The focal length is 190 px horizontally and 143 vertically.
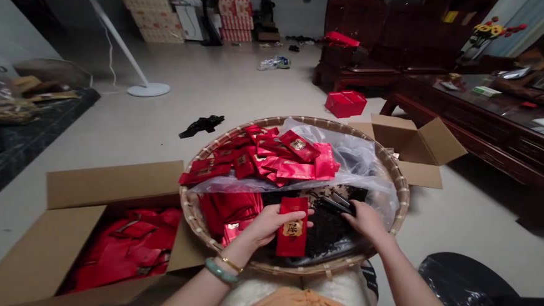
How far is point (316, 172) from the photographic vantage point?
53.0cm

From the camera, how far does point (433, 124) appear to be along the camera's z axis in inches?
36.80

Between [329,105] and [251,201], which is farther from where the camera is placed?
[329,105]

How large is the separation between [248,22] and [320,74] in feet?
9.746

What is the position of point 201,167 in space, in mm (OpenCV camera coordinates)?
(-210, 54, 659)

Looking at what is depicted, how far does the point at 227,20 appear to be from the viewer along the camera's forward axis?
3903 millimetres

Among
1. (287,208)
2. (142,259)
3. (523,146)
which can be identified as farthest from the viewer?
(523,146)

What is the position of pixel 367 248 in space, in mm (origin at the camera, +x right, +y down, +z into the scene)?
(226, 293, 448)

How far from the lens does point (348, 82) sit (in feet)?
5.800

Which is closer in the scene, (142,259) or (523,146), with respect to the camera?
(142,259)

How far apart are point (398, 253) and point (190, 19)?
5.081 metres

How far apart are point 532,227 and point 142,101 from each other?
3236 mm

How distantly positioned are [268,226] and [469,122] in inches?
57.84

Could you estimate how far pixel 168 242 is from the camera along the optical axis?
769 mm

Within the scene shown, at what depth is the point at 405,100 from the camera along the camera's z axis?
4.125 feet

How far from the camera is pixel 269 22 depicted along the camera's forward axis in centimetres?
423.2

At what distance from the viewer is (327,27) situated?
5.892 ft

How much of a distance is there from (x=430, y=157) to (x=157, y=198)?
4.200 ft

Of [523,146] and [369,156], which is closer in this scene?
[369,156]

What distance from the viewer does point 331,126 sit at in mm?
779

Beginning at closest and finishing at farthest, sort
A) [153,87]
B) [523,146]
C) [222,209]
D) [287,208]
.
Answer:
[287,208] → [222,209] → [523,146] → [153,87]

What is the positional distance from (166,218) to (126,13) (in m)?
4.229

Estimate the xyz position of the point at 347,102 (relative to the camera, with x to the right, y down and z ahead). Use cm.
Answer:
(66.8, -58.0, 157.2)
